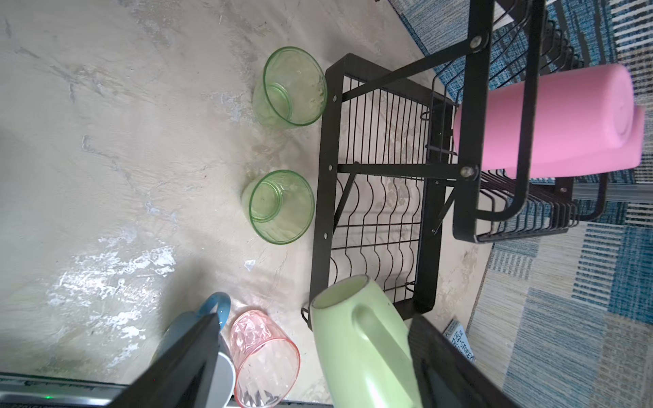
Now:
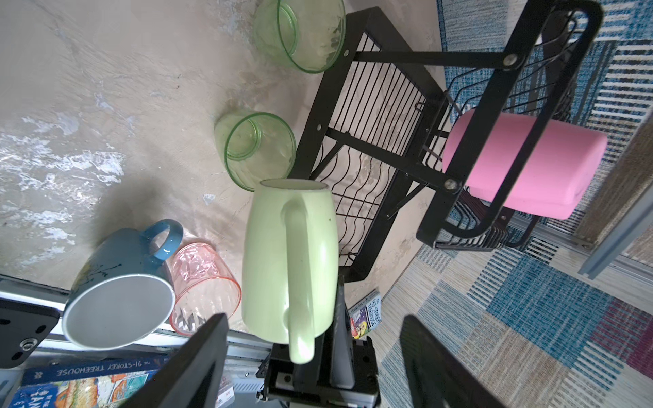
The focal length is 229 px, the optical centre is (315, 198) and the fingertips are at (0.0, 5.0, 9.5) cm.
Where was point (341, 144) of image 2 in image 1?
[354, 174]
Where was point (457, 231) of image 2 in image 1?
[493, 216]
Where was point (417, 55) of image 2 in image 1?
[393, 73]
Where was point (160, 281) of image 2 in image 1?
[219, 356]
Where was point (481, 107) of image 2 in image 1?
[466, 93]
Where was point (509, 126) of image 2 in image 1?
[502, 99]
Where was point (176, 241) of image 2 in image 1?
[226, 311]
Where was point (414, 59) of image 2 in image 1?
[393, 77]
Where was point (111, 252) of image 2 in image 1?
[174, 338]
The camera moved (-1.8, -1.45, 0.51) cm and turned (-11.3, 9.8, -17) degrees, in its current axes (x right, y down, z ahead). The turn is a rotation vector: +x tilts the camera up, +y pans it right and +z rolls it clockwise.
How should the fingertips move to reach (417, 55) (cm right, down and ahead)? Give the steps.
In image 1: (393, 73)
Lens distortion: small, but non-square pixels can throw off triangulation
Depth: about 23.3 cm
Right of the camera: about 10.4 cm
Down from the camera: about -13.7 cm
From the fingertips = (right, down, depth) - fingertips = (10.4, -13.7, 23.3) - (0.0, 5.0, 9.5) = (10.4, -18.7, 13.8) cm
Is that point where the fingertips would close? no
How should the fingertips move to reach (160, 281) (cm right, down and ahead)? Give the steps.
In image 1: (219, 356)
Lens distortion: small, but non-square pixels can throw off triangulation
Depth: about 24.3 cm
Right of the camera: about -16.5 cm
Down from the camera: about 8.3 cm
From the fingertips = (right, down, depth) - fingertips = (-16.5, 8.3, 24.3) - (0.0, 5.0, 9.5) = (-16.5, 3.3, 14.8) cm
Is that point where the fingertips would close? no
